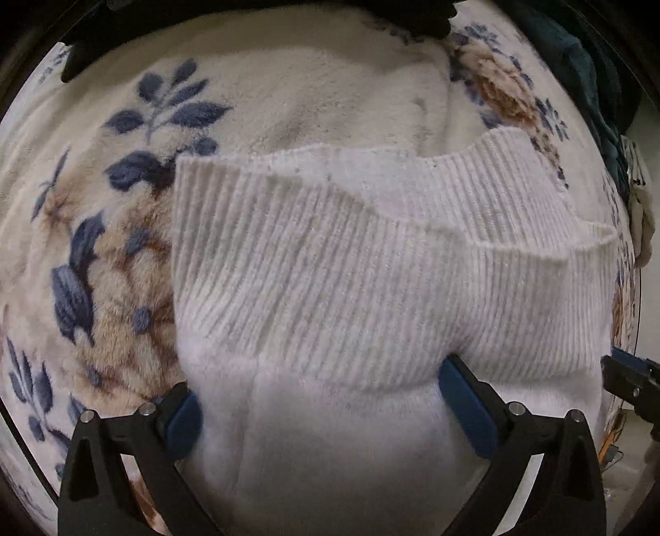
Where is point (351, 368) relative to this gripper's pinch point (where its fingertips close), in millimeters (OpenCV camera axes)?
(7, -4, -47)

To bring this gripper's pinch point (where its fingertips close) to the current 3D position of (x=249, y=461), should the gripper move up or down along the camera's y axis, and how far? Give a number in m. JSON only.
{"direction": "down", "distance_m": 0.035}

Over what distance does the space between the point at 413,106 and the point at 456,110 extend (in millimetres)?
42

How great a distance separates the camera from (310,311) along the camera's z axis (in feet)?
0.269

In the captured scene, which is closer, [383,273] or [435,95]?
[383,273]

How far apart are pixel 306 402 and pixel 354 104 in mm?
148

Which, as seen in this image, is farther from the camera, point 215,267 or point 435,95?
point 435,95

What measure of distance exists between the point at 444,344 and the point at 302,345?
0.056m

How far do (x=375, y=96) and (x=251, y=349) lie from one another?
0.149 metres

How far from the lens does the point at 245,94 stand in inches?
3.93

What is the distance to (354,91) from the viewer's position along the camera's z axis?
11.6cm

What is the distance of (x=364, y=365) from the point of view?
85 millimetres

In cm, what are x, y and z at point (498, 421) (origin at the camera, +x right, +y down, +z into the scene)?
(5.3, 4.6, 5.8)

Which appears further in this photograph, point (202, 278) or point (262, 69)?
point (262, 69)

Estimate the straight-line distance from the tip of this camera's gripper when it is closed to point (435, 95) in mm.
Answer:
182

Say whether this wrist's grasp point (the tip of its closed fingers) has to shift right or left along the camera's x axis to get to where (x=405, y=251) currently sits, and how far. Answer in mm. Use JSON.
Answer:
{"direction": "right", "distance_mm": 26}

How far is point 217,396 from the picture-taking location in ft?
0.250

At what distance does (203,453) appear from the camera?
0.233ft

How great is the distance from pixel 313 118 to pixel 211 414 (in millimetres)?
141

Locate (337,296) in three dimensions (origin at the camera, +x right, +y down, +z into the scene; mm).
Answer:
(2, 6, 83)

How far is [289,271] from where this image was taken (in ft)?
0.268

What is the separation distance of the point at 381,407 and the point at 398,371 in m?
0.017

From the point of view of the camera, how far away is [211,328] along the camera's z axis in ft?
0.256

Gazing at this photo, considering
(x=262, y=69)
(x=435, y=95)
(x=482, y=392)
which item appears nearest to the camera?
(x=482, y=392)

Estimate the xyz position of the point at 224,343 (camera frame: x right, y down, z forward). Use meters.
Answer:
(-0.037, 0.022, 0.078)

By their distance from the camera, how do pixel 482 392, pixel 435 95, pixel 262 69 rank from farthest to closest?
pixel 435 95 > pixel 262 69 > pixel 482 392

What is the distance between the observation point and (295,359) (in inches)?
3.21
